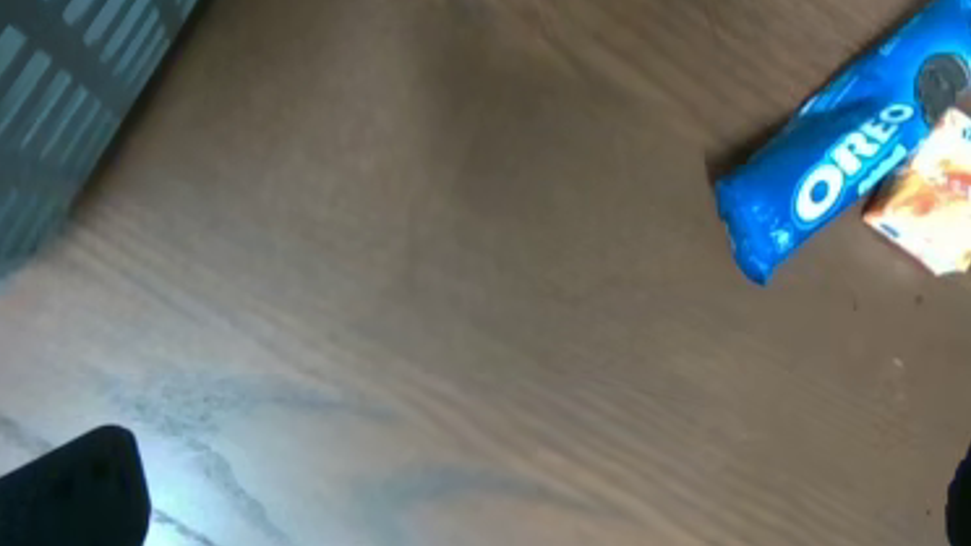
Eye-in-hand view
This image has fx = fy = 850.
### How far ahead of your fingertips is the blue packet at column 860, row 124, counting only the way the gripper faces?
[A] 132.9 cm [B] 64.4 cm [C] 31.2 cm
C

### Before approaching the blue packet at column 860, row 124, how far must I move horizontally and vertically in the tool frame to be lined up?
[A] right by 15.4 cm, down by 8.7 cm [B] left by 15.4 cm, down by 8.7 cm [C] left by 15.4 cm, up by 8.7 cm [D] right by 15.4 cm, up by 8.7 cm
A

